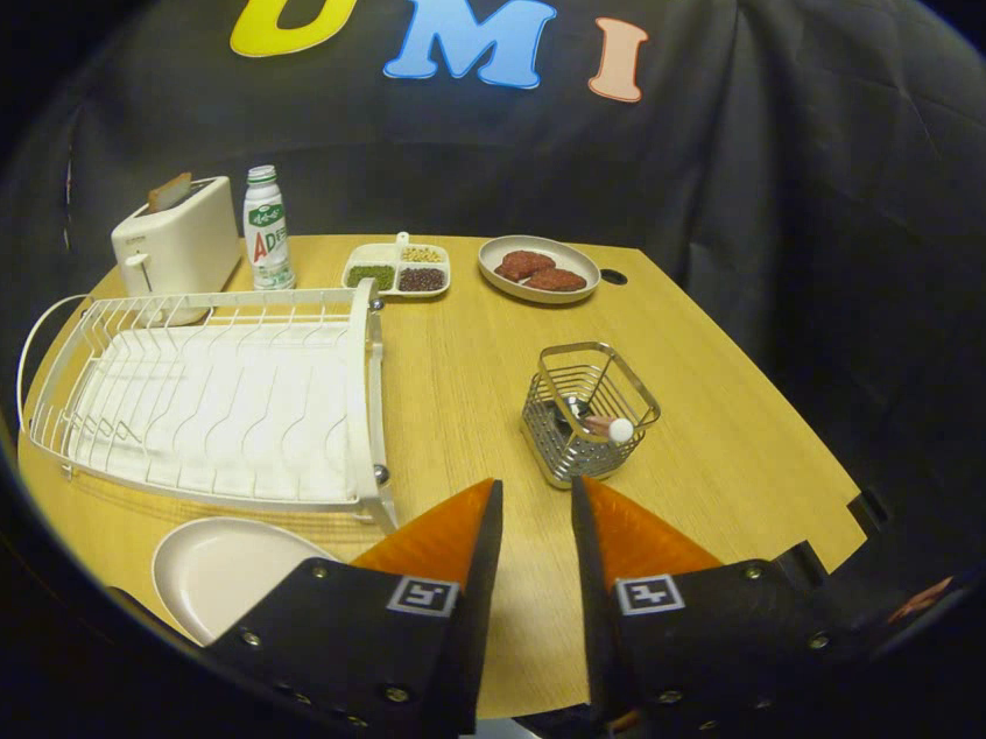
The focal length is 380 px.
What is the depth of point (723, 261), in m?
0.986
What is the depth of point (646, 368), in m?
0.468
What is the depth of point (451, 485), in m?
0.282
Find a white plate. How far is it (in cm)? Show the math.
Pixel: (567, 257)
Opposite edges: (478, 257), (598, 281)
Apparent size = sqrt((598 - 478)**2 + (281 - 257)**2) = 122 px
Real size ~ 20.3 cm
Distance = focal length * real size / apparent size = 380 * 20.3 / 122 = 63.2 cm
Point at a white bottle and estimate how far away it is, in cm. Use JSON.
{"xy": [267, 253], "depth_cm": 37.2}
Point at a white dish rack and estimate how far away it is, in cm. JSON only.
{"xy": [220, 408], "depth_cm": 25.7}
